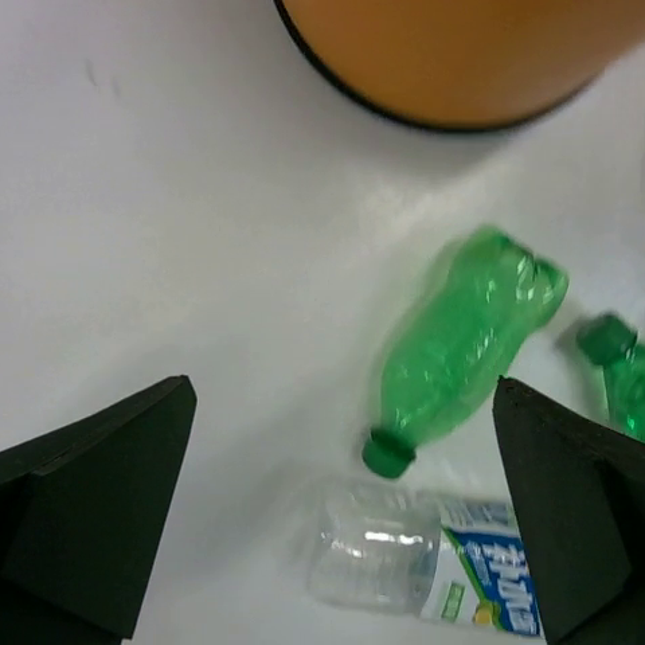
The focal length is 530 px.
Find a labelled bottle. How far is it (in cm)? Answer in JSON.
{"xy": [442, 558], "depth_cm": 28.8}
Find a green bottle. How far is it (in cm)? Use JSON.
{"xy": [499, 294], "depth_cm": 27.4}
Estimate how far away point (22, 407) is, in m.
0.324
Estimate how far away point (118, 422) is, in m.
0.108
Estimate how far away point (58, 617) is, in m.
0.086
